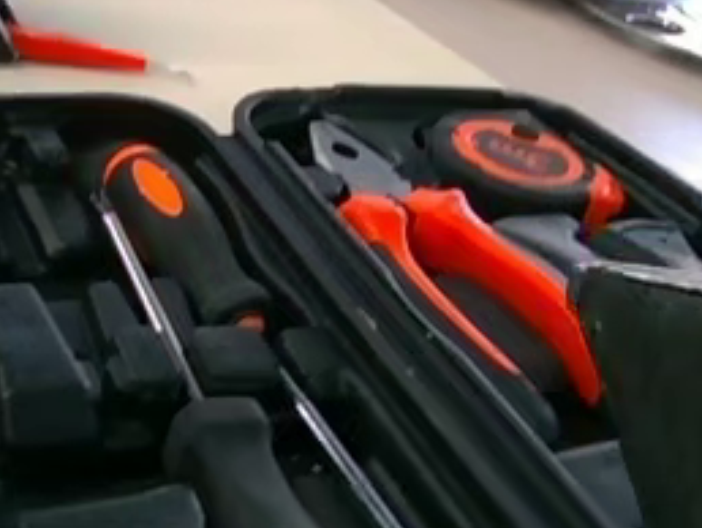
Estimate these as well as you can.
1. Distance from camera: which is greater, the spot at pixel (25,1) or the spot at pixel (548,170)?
the spot at pixel (25,1)
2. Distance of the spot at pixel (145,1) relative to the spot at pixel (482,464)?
33.7 cm
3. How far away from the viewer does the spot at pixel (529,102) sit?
40.5 cm
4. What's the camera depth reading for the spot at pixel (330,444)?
22.8 cm
